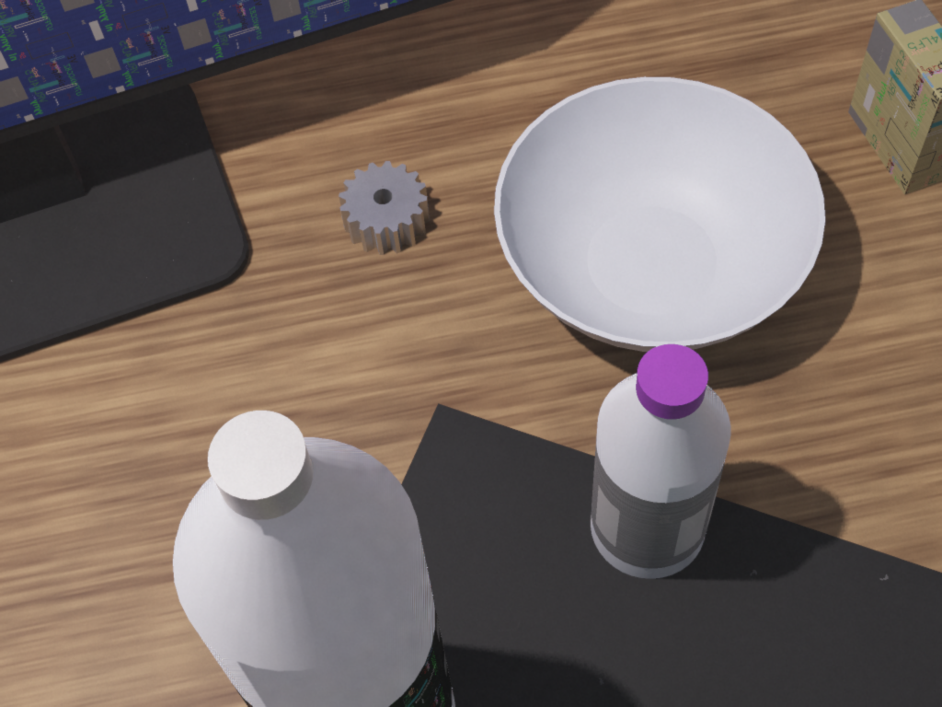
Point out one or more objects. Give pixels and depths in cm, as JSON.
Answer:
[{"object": "bowl", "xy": [659, 213], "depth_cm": 83.7}]

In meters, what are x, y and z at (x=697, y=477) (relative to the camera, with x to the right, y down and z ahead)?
(0.101, 0.055, 0.628)

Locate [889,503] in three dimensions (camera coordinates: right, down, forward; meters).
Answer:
(0.222, 0.079, 0.744)

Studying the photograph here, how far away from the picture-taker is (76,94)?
77.0 centimetres

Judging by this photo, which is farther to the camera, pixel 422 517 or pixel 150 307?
pixel 150 307

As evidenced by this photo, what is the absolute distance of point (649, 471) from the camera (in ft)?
2.05

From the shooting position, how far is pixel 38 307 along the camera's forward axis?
81.8 cm

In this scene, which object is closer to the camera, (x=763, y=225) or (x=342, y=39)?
(x=763, y=225)

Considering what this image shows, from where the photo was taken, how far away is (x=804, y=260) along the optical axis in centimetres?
76.1

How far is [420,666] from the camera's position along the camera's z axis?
21.64 inches

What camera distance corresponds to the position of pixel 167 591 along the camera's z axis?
73.9 centimetres

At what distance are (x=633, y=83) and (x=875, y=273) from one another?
0.18m

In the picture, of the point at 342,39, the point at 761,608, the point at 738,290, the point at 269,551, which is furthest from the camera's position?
the point at 342,39

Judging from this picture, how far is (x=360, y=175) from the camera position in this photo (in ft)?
2.75

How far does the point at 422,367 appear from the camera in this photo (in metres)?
0.80

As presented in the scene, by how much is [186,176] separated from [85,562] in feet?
0.81

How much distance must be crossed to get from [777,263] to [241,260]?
311mm

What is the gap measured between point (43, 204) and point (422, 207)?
0.757 feet
